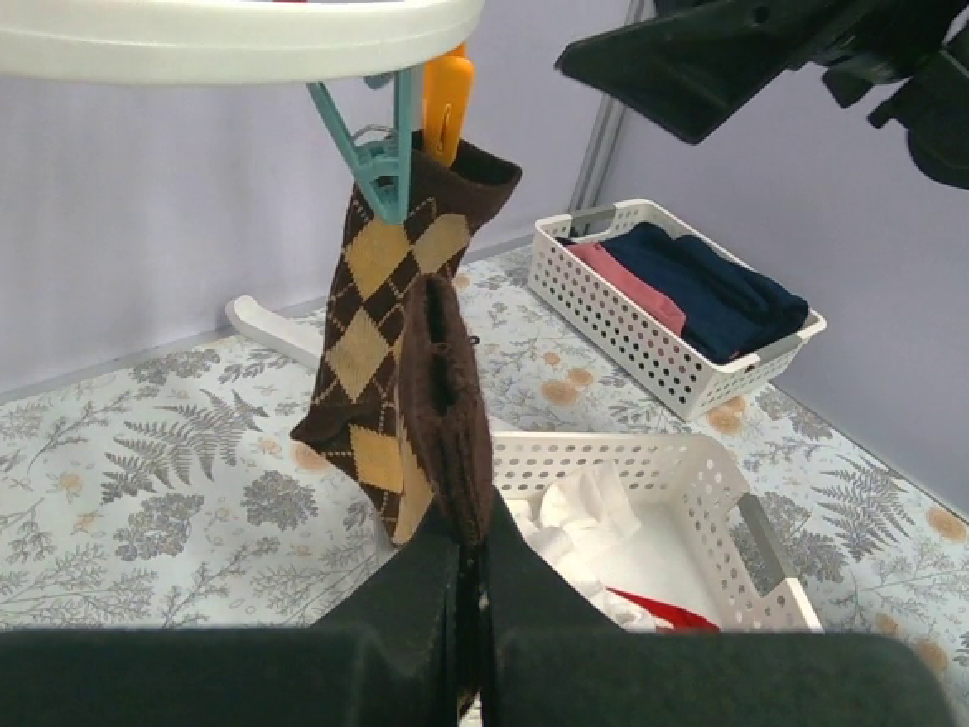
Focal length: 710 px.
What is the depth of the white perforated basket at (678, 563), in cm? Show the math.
Actual size ≈ 13.5 cm
Edges: (656, 599), (659, 436)
Size in the image = √((659 - 656)² + (599 - 436)²) = 163 px
Depth = focal length · actual size / size in the image = 710 · 13.5 / 163 = 58.8 cm
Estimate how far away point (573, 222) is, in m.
0.879
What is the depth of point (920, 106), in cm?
33.5
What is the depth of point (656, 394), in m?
0.772
